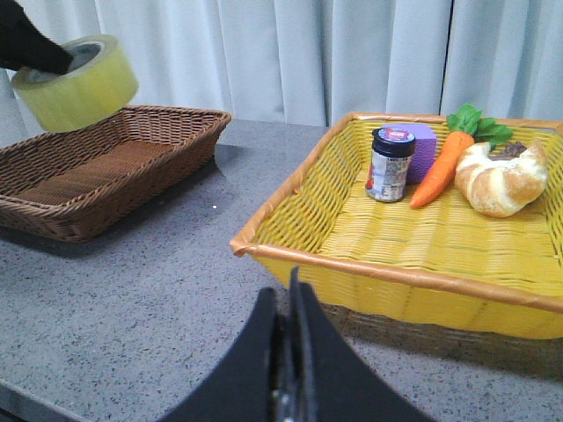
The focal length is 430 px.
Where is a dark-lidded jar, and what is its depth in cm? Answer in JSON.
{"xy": [393, 144], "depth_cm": 48.1}
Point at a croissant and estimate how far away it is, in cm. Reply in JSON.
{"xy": [497, 186], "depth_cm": 45.4}
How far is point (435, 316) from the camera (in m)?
0.310
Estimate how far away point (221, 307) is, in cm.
38.6
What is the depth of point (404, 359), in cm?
32.4
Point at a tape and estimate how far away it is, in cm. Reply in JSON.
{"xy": [69, 101], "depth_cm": 39.3}
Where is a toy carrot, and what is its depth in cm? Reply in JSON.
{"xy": [470, 129], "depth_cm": 56.7}
